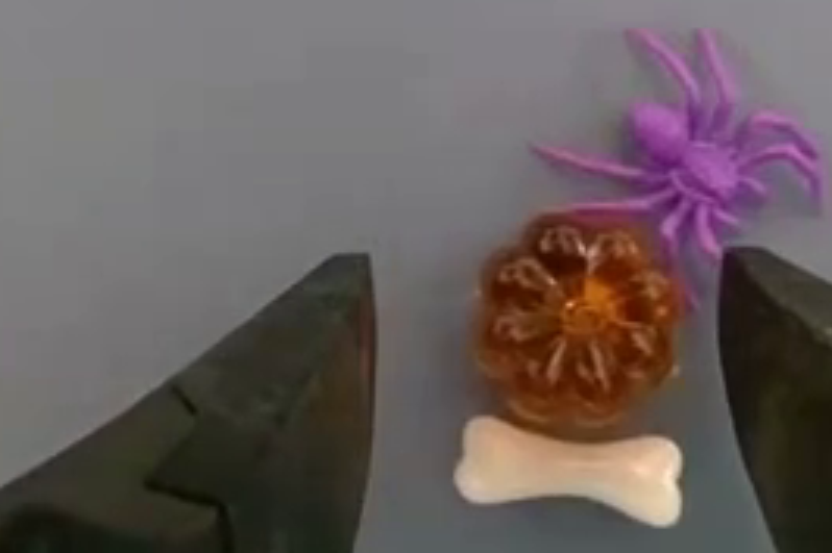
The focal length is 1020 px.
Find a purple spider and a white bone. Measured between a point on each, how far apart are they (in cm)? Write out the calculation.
Purple spider: at (699, 145), depth ≈ 11.9 cm
White bone: at (520, 467), depth ≈ 10.9 cm
Difference in the image plane ≈ 4.1 cm
Depth difference = 11.9 - 10.9 = 1.0 cm
Distance = √(difference in the image plane² + depth difference²) = √(4.1² + 1.0²) = 4.2 cm
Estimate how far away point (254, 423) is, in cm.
6.9
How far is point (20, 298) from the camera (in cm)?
11.7
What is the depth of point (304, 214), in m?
0.119
